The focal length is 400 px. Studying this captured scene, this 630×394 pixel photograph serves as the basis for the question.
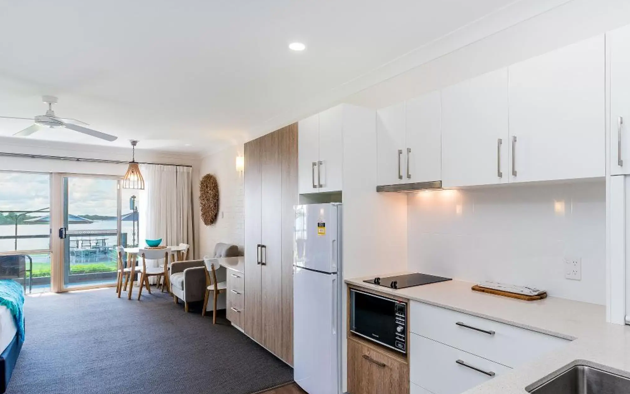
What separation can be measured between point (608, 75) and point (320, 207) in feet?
5.96

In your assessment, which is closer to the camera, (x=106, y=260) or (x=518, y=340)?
(x=518, y=340)

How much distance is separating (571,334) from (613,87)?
3.40 ft

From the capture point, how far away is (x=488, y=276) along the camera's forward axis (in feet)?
7.77

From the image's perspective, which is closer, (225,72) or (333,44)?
(333,44)

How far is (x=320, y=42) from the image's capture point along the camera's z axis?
290cm

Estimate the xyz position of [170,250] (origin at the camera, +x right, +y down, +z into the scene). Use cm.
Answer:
(-231, 89, 671)

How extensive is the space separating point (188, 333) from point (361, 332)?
2744 mm

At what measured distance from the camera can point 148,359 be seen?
151 inches

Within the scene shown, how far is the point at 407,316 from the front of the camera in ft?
7.14

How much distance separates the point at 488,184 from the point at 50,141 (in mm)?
6784

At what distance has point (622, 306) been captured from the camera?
4.88 ft

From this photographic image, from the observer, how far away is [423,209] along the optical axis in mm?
2872

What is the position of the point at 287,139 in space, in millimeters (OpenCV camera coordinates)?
(-208, -472, 3458)

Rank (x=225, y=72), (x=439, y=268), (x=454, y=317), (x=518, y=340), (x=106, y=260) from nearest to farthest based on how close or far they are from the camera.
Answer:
(x=518, y=340) → (x=454, y=317) → (x=439, y=268) → (x=225, y=72) → (x=106, y=260)

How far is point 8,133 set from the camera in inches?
240

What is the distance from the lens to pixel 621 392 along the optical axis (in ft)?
3.57

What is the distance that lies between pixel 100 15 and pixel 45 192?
5.44 meters

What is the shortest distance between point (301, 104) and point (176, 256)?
4280 mm

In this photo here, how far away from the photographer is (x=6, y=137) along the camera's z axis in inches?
253

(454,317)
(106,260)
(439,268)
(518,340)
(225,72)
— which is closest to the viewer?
(518,340)

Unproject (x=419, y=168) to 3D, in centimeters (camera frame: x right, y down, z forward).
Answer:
(68, -18, 252)

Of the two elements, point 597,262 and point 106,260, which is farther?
point 106,260
